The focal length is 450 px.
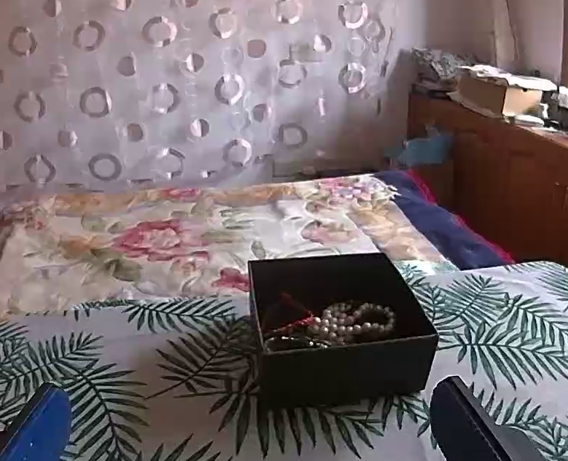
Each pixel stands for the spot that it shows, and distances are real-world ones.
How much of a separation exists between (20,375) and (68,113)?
6.173 ft

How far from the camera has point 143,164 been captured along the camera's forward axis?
6.872 feet

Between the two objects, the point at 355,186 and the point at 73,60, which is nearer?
the point at 355,186

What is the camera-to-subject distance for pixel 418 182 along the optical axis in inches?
62.35

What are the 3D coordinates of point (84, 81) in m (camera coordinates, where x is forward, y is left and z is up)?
(1.858, 0.908, 0.705)

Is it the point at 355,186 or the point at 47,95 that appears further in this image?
the point at 47,95

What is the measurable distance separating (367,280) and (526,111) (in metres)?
1.686

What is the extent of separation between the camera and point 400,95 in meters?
2.286

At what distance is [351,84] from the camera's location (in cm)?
217.8

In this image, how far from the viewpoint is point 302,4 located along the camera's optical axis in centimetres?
196.9

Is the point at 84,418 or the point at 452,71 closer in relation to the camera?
the point at 84,418

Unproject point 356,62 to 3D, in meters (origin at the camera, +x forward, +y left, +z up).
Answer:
(2.137, -0.375, 0.850)

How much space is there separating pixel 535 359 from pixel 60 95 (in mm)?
2099

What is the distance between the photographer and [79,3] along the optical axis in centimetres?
170.1

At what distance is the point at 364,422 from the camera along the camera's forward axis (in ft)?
0.974

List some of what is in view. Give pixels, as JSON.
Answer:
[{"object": "red cord", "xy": [289, 315]}]

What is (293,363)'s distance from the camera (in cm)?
28.7

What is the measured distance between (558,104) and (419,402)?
187.2cm
